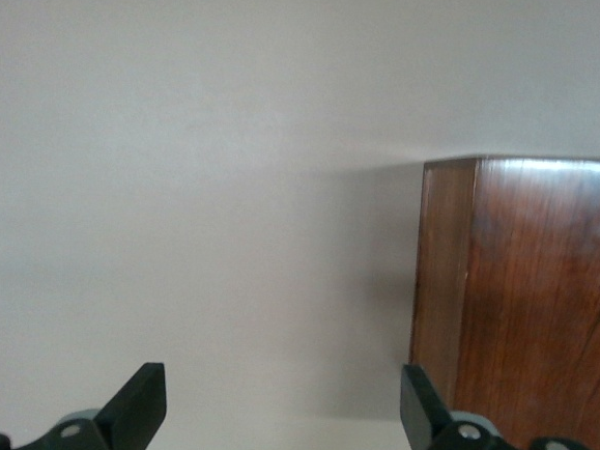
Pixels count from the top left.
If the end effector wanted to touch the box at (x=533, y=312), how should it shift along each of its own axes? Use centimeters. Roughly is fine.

Move 23 cm right, 3 cm down and 22 cm forward.

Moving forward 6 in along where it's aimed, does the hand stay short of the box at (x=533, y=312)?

Yes

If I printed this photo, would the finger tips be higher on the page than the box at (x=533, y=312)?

No.

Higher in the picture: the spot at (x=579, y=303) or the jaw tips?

In the picture, the spot at (x=579, y=303) appears higher than the jaw tips.

